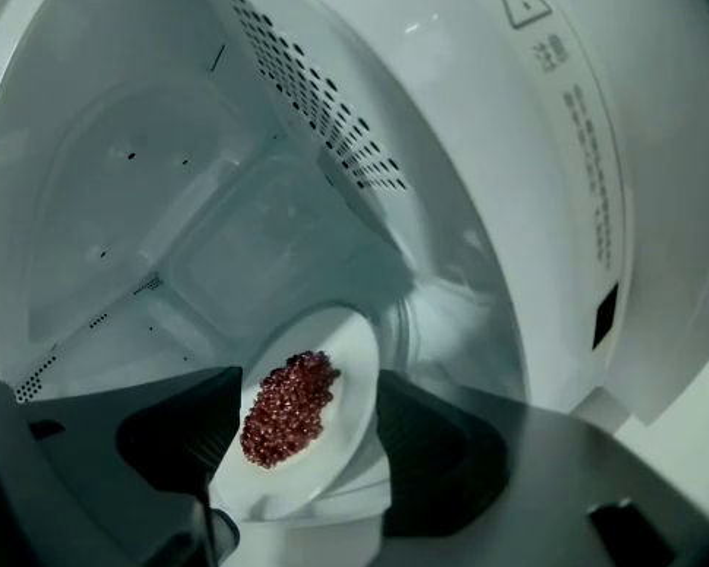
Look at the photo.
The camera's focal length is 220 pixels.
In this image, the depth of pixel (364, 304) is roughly 20.0 centimetres.
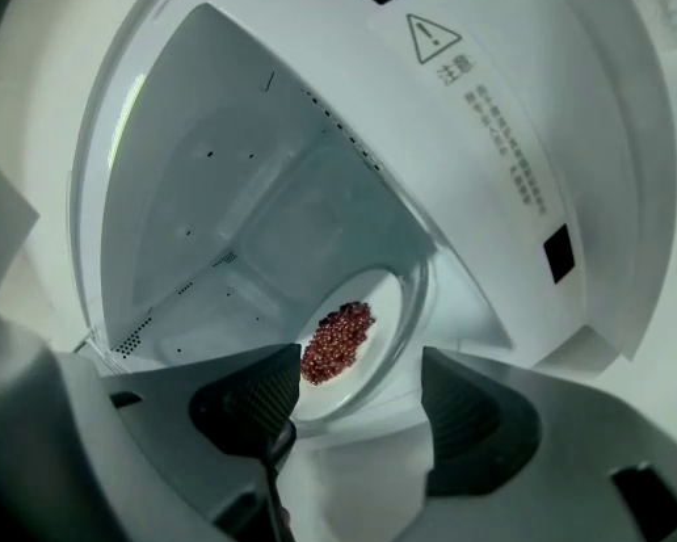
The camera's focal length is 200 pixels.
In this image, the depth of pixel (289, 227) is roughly 33.8 centimetres.
